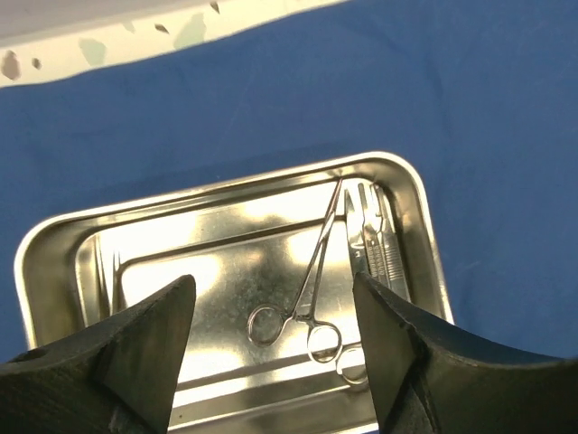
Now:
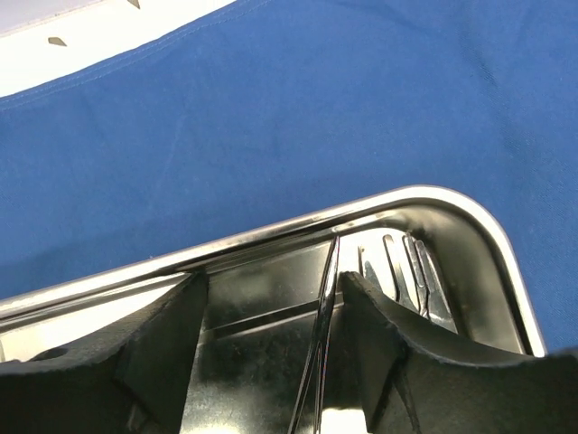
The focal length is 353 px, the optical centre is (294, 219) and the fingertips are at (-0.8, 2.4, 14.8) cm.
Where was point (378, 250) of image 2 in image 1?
[355, 192]
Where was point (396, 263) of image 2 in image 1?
[365, 201]
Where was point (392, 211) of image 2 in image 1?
[365, 166]
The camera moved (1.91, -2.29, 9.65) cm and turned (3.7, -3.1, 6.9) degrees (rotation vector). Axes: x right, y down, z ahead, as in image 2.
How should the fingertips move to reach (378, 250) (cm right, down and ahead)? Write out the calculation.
Match in image 1: (355, 192)
Lens distortion: small
Without the rotation = (355, 192) rotated by (-3.7, 3.1, -6.9) degrees = (372, 206)
Shift in y = 206 - 250 = -44 px
Pixels from centre = 206 - 219 = -13 px
Depth = (focal length * move down - pixels from centre * move ahead) / shift = (353 * (-2.29) - (-13) * 9.65) / (-44) = (-808.37 - (-125.45)) / (-44) = -682.92 / (-44) = 15.5 cm
Right of the camera = (x - centre x) * depth / focal length = (378 - 294) * 15.5 / 353 = 3.7 cm
Down from the camera = (y - centre y) * depth / focal length = (250 - 219) * 15.5 / 353 = 1.4 cm
From the fingertips = (right, down, depth) - fingertips = (3.7, 1.4, 15.5) - (-0.8, 2.4, 14.8) = (4.5, -1.0, 0.7) cm
Would closing now pinch that exact spot? maybe
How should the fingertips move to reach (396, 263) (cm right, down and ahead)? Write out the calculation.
Match in image 1: (365, 201)
Lens distortion: small
Without the rotation = (365, 201) rotated by (-3.7, 3.1, -6.9) degrees = (384, 214)
Shift in y = 214 - 263 = -49 px
Pixels from centre = 214 - 219 = -5 px
Depth = (focal length * move down - pixels from centre * move ahead) / shift = (353 * (-2.29) - (-5) * 9.65) / (-49) = (-808.37 - (-48.25)) / (-49) = -760.12 / (-49) = 15.5 cm
Right of the camera = (x - centre x) * depth / focal length = (396 - 294) * 15.5 / 353 = 4.5 cm
Down from the camera = (y - centre y) * depth / focal length = (263 - 219) * 15.5 / 353 = 1.9 cm
From the fingertips = (right, down, depth) - fingertips = (4.5, 1.9, 15.5) - (-0.8, 2.4, 14.8) = (5.3, -0.5, 0.7) cm
Would closing now pinch that exact spot? no
